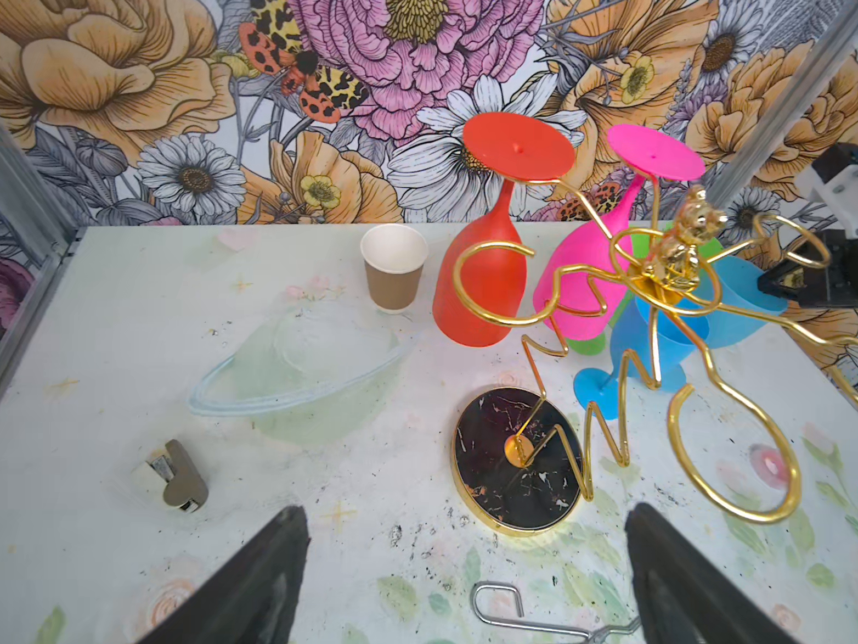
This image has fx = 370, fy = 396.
Along the tool's pointing axis, how far past the tip is the paper cup at (391, 243)?
Answer: approximately 42.4 centimeters
Relative to the gripper, how far over to the left or right is the paper cup at (391, 243)?
Answer: left 9.6 centimeters
